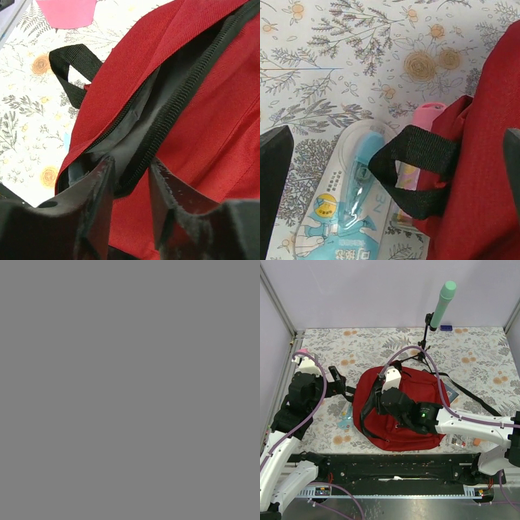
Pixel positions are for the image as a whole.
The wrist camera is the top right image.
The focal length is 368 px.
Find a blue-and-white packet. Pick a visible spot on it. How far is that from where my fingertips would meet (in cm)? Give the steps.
Where the fingertips would meet: at (393, 136), depth ≈ 14.9 cm
Blue-and-white packet: at (347, 217), depth ≈ 36.2 cm
Forward = object depth - fingertip depth = 36.2 - 14.9 = 21.3 cm
Right of the fingertips ≈ -4.9 cm
Down from the fingertips ≈ 10.8 cm
Total distance = √(forward² + right² + down²) = √(21.3² + (-4.9)² + 10.8²) = 24.4 cm
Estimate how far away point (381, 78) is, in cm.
42.2
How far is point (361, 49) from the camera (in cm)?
42.7
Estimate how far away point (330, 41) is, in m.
0.421
